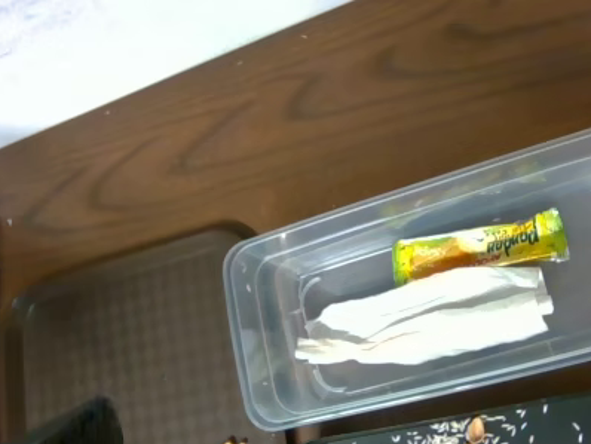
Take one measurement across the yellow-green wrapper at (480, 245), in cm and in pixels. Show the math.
Physical size ~ 12.9 cm
Opposite edges: (393, 258), (564, 233)
Apparent size = sqrt((564 - 393)**2 + (258 - 233)**2) = 173 px
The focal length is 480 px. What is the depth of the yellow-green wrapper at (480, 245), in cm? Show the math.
Depth = focal length * physical size / apparent size = 480 * 12.9 / 173 = 35.8 cm
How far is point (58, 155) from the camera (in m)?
0.54
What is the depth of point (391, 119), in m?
0.44
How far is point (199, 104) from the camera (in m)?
0.50
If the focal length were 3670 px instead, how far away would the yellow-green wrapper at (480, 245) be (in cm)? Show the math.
Depth = focal length * physical size / apparent size = 3670 * 12.9 / 173 = 273.7 cm
